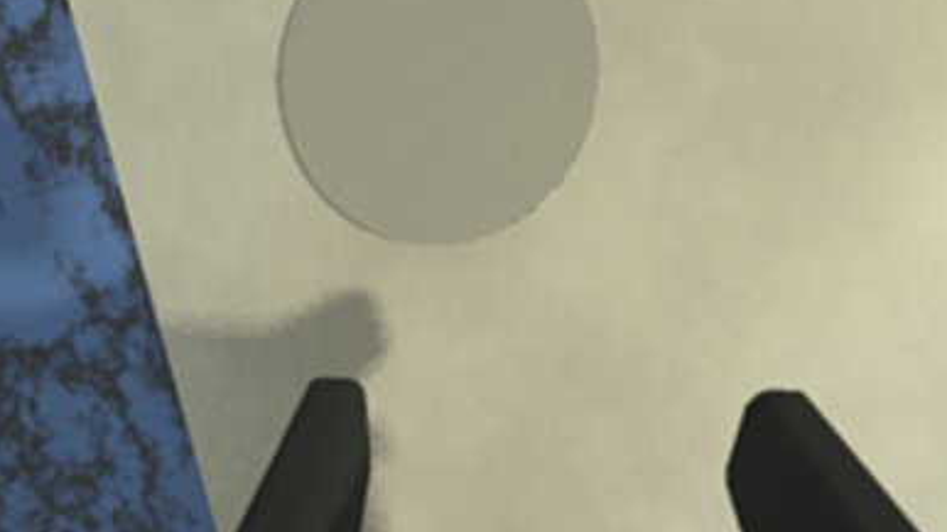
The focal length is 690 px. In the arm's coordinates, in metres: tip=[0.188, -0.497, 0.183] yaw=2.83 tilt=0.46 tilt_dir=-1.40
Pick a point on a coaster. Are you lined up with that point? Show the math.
Coaster: pixel (440, 74)
Where the gripper would land: (599, 305)
Gap right in the image ≈ -0.045 m
Gap up in the image ≈ 0.060 m
Image right, in the arm's axes = (cos(yaw), sin(yaw)) = (cos(2.83), sin(2.83)) = (-0.952, 0.307)
Image up, in the arm's axes = (-sin(yaw), cos(yaw)) = (-0.307, -0.952)
Move = gap right × image right + gap up × image up = -0.045 × (-0.952, 0.307) + 0.060 × (-0.307, -0.952) = (0.024, -0.071) m
Target = tip + move = (0.188, -0.497) + (0.024, -0.071) = (0.212, -0.568) m
Length of the move = √(0.024² + (-0.071)²) = 0.075 m
Lined up (within 0.02 m)? 0.075 ≥ 0.02, so no
